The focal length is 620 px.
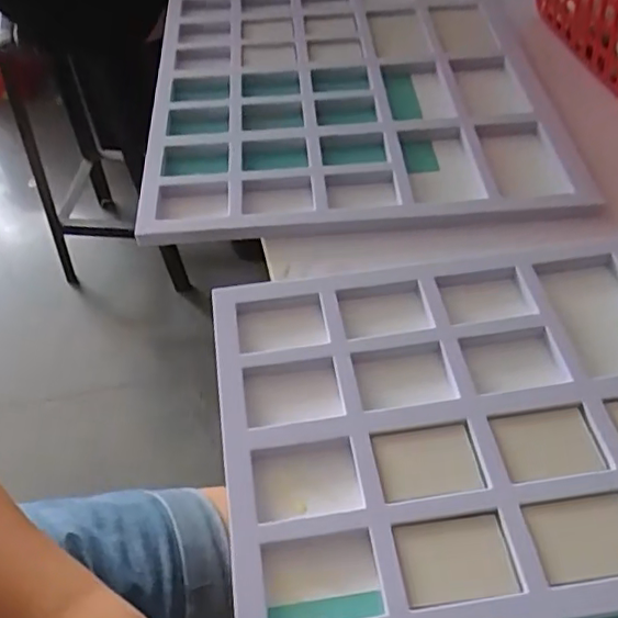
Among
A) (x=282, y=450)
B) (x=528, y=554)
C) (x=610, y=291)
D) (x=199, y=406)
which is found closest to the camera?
(x=528, y=554)

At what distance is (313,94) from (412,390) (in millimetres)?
321

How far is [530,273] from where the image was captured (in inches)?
16.42

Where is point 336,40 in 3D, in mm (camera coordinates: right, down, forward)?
(28, -274, 635)

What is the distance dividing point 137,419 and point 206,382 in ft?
0.521

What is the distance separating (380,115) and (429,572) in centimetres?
38.5

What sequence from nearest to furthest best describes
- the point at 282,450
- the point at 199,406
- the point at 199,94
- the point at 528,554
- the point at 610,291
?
the point at 528,554, the point at 282,450, the point at 610,291, the point at 199,94, the point at 199,406

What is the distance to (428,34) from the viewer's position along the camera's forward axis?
2.102 ft

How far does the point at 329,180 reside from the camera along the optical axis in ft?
1.629

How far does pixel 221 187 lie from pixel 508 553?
1.087 feet

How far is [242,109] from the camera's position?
0.555 m

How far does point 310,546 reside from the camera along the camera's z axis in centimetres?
30.8

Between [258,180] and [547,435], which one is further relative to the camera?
[258,180]

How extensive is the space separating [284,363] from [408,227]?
16.5 centimetres

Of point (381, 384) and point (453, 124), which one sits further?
point (453, 124)

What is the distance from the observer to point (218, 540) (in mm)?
397

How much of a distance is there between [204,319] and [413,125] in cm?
95.8

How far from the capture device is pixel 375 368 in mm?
374

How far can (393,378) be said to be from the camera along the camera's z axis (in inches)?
14.51

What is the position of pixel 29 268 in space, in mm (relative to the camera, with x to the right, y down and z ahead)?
(-703, -102, 1545)

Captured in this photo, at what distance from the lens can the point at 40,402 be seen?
1.281 meters

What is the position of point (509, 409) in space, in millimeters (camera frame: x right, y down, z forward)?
(111, 56, 349)

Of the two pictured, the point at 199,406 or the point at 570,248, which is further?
the point at 199,406
